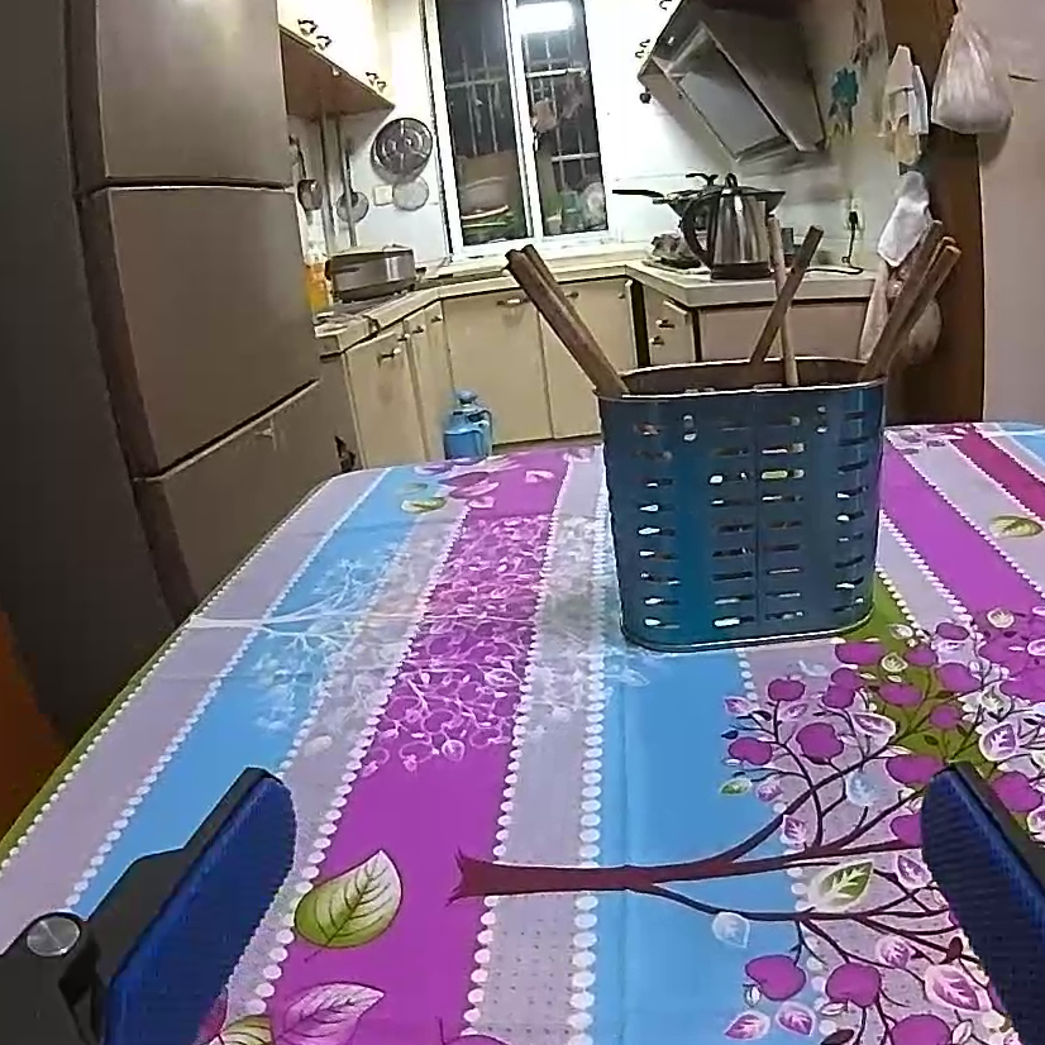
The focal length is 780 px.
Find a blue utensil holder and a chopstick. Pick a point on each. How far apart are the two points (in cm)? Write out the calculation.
Blue utensil holder: at (742, 495), depth ≈ 39.1 cm
Chopstick: at (593, 363), depth ≈ 38.2 cm
Difference in the image plane ≈ 9.9 cm
Depth difference = 39.1 - 38.2 = 0.9 cm
Distance = sqrt(difference in the image plane^2 + depth difference^2) = sqrt(9.9^2 + 0.9^2) = 9.9 cm
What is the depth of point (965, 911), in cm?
9.2
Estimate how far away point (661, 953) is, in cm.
24.5
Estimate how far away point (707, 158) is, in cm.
323.2
